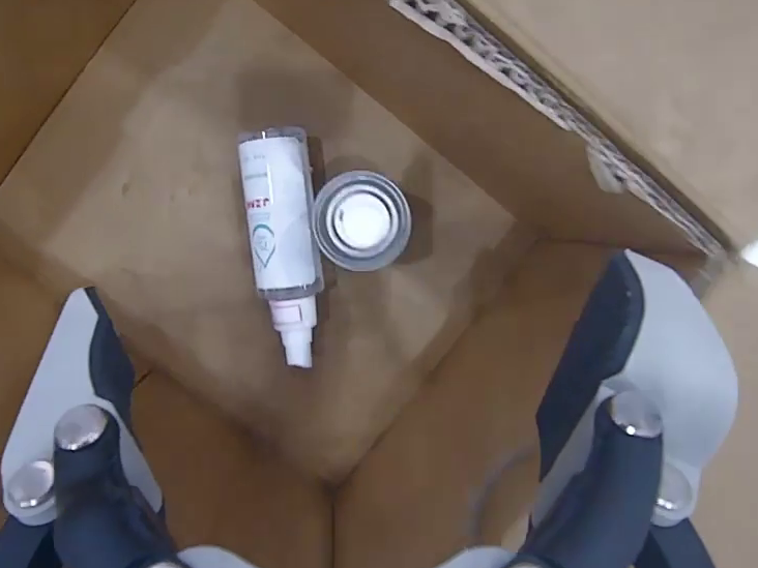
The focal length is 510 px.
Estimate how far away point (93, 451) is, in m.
0.076
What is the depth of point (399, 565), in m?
0.213
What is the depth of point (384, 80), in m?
0.257
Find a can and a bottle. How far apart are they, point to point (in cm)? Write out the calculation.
Can: pixel (359, 213), depth ≈ 21.1 cm
Bottle: pixel (277, 168), depth ≈ 27.5 cm
Difference in the image plane ≈ 5.4 cm
Depth difference = 27.5 - 21.1 = 6.4 cm
Total distance = √(difference in the image plane² + depth difference²) = √(5.4² + 6.4²) = 8.4 cm
